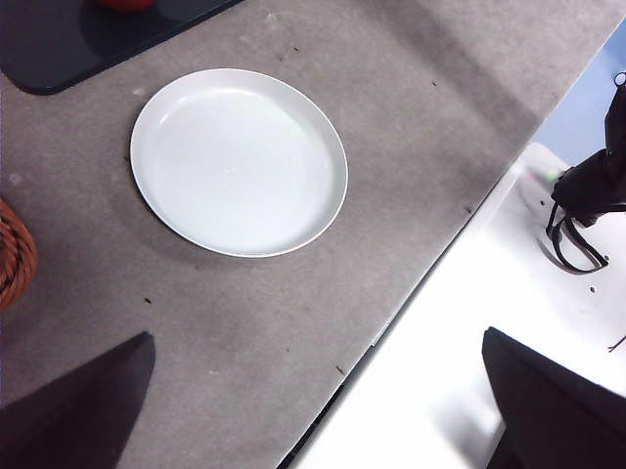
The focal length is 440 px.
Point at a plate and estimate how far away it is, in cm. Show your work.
Pixel: (240, 161)
Endpoints: (137, 117), (340, 208)
Span in the image = √((340 - 137)² + (208 - 117)²) = 222 px
Real span ≈ 18.9 cm
Distance from the camera = focal length · real span / span in the image = 440 · 18.9 / 222 = 37.5 cm
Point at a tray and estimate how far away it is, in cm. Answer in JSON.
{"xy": [59, 50], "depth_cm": 38.6}
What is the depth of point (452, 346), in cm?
40.2
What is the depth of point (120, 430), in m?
0.10
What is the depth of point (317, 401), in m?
0.35
